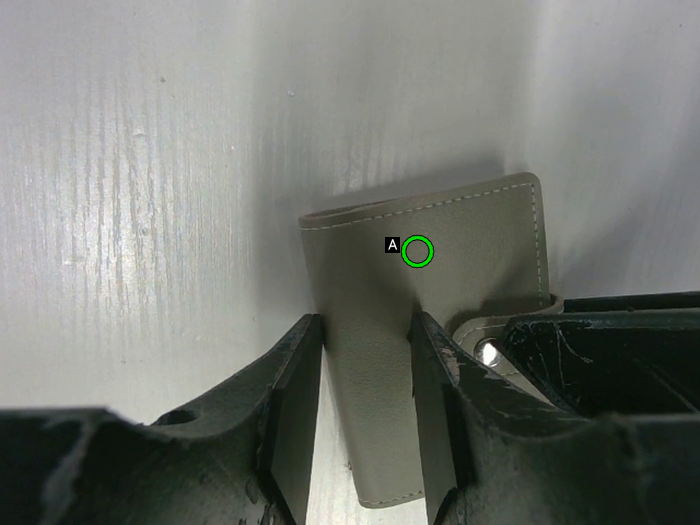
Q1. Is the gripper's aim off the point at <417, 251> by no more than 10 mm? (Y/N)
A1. N.

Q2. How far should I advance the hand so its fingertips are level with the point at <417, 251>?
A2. The point at <417, 251> is 13 mm ahead.

